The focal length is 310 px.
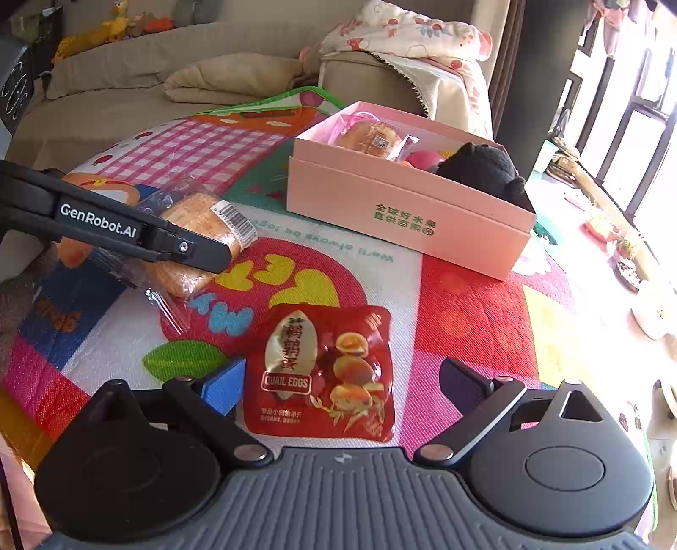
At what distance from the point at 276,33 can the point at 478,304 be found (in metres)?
1.213

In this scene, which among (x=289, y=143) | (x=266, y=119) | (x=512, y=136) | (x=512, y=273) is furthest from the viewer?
(x=512, y=136)

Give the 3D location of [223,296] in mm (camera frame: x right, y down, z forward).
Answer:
(-76, 7, 192)

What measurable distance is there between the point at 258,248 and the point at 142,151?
27.0cm

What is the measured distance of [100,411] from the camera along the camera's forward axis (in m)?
0.062

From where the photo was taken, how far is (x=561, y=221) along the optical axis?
1.718 m

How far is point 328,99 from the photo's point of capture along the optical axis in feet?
1.563

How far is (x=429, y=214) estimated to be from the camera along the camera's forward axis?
228 mm

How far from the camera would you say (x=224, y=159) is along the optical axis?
331 millimetres

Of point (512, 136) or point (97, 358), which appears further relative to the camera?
point (512, 136)

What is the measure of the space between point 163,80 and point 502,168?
151.7 centimetres

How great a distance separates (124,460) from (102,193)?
1.084 feet

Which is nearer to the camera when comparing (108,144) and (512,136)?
(108,144)

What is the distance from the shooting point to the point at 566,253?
4.680ft

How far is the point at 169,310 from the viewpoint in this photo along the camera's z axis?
0.552 ft

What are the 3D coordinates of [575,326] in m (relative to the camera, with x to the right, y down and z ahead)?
(0.215, 0.038, 0.232)

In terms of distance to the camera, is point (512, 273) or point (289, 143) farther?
point (289, 143)

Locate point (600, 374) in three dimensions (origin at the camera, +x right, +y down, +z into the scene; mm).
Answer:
(243, 84, 215)

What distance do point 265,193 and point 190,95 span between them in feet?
2.368

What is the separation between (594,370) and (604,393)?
0.083 feet

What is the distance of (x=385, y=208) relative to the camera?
0.237m

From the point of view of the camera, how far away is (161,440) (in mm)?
54

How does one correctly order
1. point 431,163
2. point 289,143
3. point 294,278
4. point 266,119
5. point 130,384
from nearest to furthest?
point 130,384
point 294,278
point 431,163
point 289,143
point 266,119
